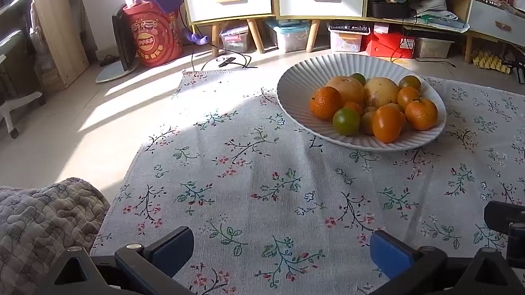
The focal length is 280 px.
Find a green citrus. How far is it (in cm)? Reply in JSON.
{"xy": [346, 120], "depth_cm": 26.7}
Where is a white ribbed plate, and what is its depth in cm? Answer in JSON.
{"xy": [298, 88], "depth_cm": 33.5}
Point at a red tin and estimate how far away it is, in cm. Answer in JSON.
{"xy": [156, 38], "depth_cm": 112.1}
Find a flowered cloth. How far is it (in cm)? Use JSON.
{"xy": [254, 181], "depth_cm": 26.8}
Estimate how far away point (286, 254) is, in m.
0.216
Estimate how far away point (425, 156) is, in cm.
28.3
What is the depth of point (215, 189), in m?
0.261
